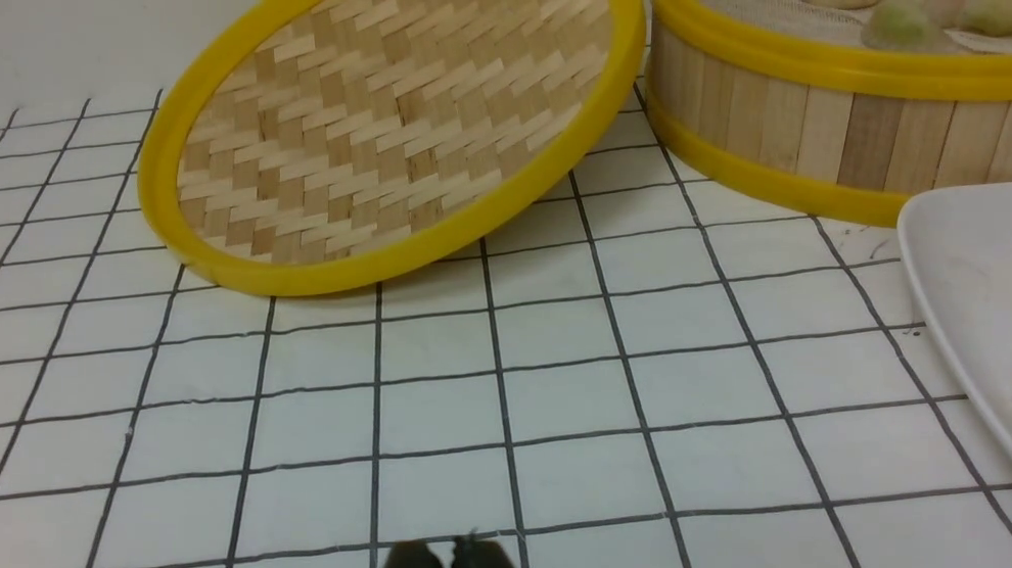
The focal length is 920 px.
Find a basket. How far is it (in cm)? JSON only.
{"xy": [799, 134], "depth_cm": 38.7}
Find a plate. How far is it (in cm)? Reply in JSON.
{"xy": [982, 275], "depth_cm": 35.5}
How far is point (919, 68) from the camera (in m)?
0.349
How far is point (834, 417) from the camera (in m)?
0.321
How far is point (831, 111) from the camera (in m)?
0.373
